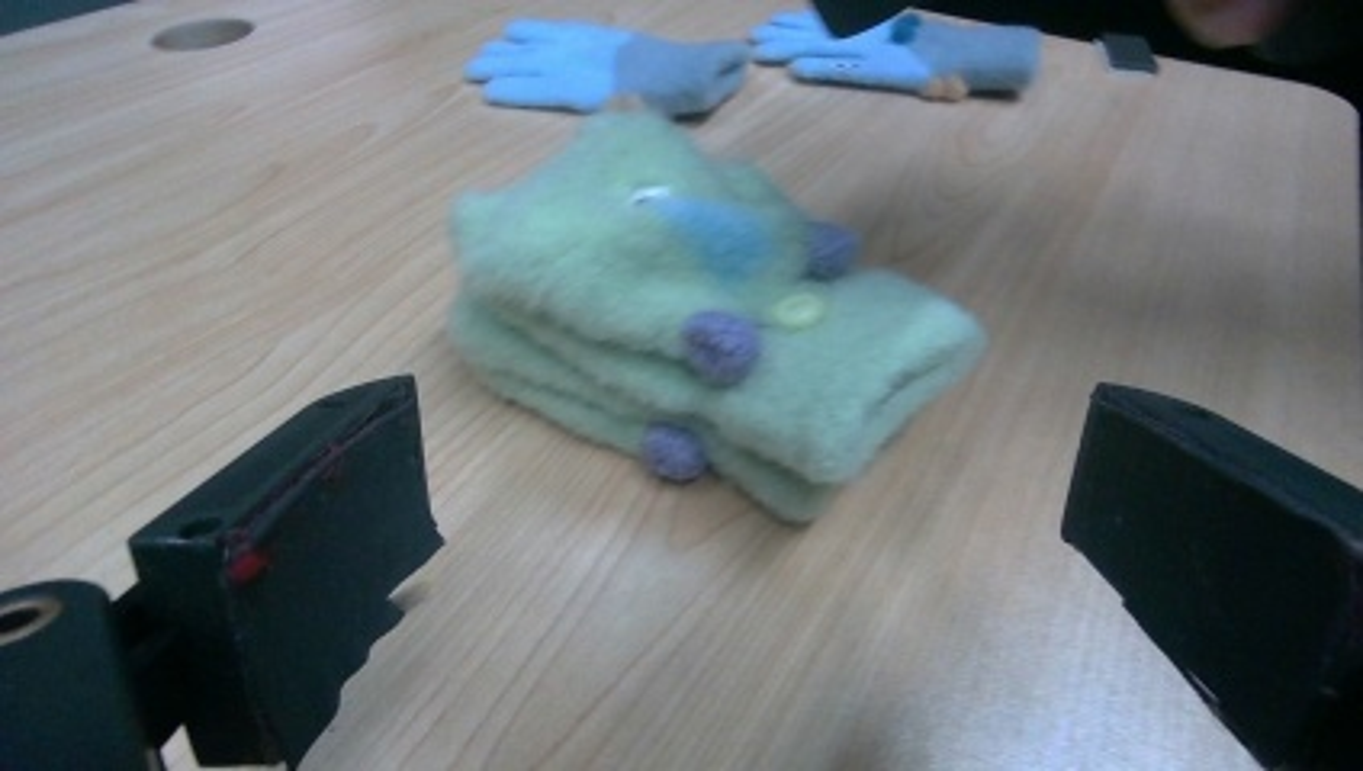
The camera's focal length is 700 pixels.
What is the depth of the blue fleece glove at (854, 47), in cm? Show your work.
True size ≈ 13.5 cm
Edges: (753, 36), (1037, 69)
Apparent size = √((1037 − 753)² + (69 − 36)²) = 286 px
Depth = focal length × true size ÷ apparent size = 700 × 13.5 ÷ 286 = 33.0 cm
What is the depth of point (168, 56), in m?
0.353
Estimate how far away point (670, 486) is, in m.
0.162
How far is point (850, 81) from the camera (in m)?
0.320
